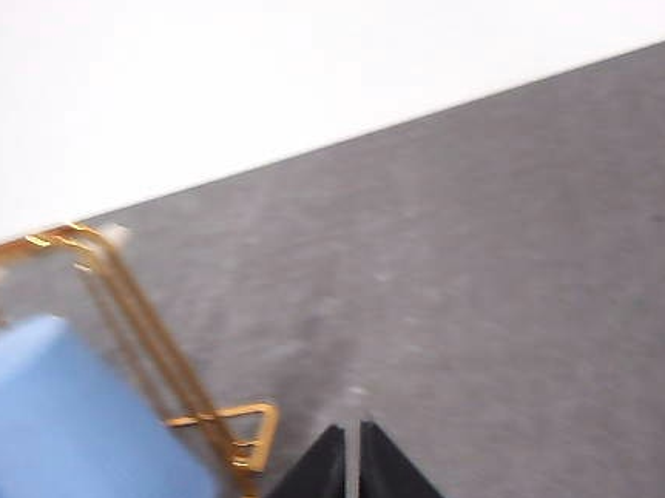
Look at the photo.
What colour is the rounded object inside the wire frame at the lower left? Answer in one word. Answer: Blue
Camera-wise, the surface at [199, 94] or the spot at pixel [189, 378], which is closer? Answer: spot at pixel [189, 378]
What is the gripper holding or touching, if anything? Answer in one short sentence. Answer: The gripper doesn't appear to be holding or touching anything.
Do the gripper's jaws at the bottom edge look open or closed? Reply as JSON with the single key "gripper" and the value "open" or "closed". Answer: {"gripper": "closed"}
What is the direct line distance between the surface at [199, 94] and the spot at pixel [189, 378] (centimeters)? Leave out the unit. Answer: 46.2
For the log: distance between the surface at [252, 370] and the surface at [358, 193] (centimeters)? Leave out the unit. Answer: 22.7
